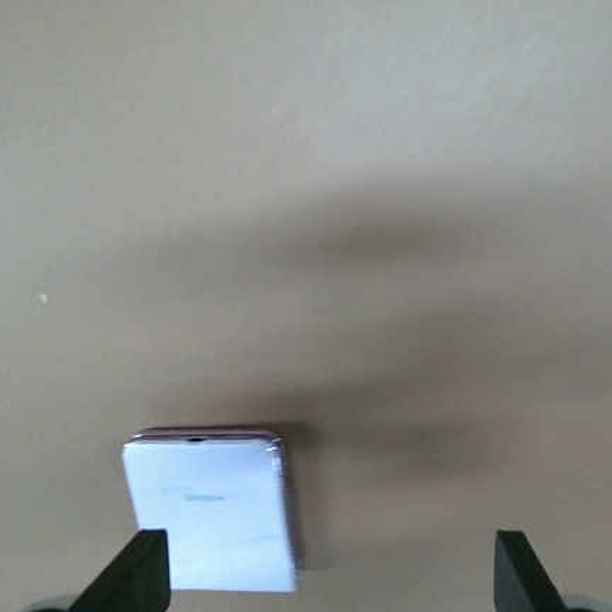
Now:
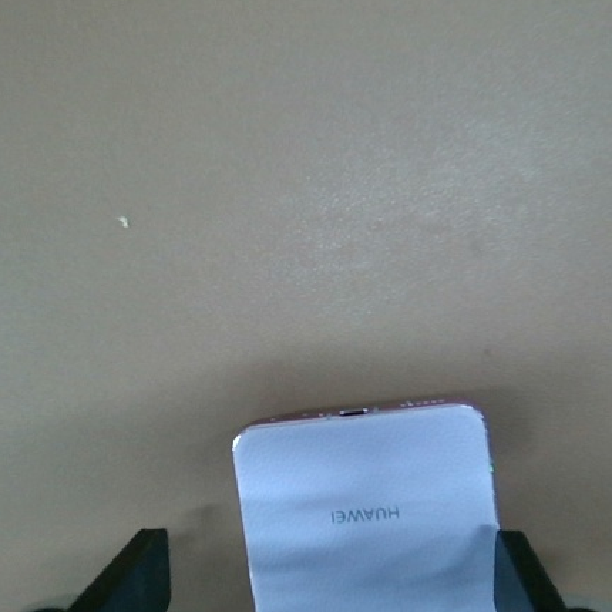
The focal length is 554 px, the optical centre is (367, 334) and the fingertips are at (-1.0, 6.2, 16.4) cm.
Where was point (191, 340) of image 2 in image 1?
[95, 379]
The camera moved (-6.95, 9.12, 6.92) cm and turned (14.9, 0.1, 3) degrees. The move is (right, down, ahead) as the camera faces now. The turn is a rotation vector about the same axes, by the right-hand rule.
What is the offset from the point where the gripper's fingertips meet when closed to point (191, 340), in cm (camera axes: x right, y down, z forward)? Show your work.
In image 1: (95, 379)
Lens distortion: small
Corrected for the turn = (95, 379) rotated by (-14.9, -0.1, -3) degrees = (84, 546)
Parallax in y = 546 - 340 = 206 px
Pixels from centre = 546 - 334 = 212 px
Depth = (focal length * move down - pixels from centre * move ahead) / parallax = (554 * 9.12 - 212 * 6.92) / 206 = (5052.48 - 1467.04) / 206 = 3585.44 / 206 = 17.4 cm
Right of the camera = (x - centre x) * depth / focal length = (191 - 367) * 17.4 / 554 = -5.5 cm
Down from the camera = (y - centre y) * depth / focal length = (340 - 334) * 17.4 / 554 = 0.2 cm
Offset = (right, down, depth) - fingertips = (-5.5, 0.2, 17.4) - (-1.0, 6.2, 16.4) = (-4.5, -6.0, 1.0) cm
Would closing now pinch that exact spot? no
